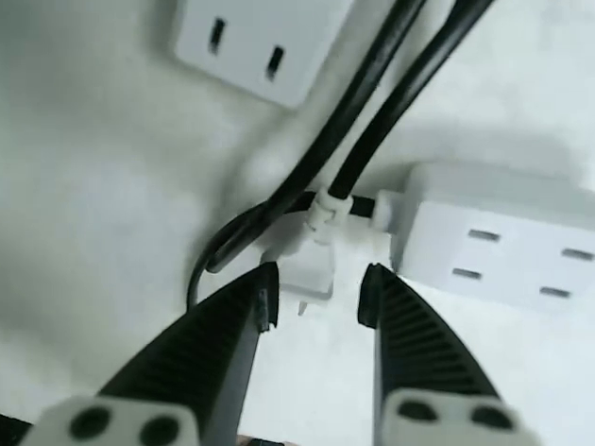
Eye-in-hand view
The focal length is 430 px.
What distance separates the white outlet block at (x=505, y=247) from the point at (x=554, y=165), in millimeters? ~27 millimeters
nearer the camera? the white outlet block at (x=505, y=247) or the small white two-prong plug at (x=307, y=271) It's the white outlet block.
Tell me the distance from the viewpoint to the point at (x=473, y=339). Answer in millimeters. Close to 153 millimeters.
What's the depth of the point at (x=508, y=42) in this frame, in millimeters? About 94 millimeters.
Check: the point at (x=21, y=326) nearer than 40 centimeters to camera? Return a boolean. true
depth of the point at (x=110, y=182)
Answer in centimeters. It's roughly 12.6 centimeters from the lens.
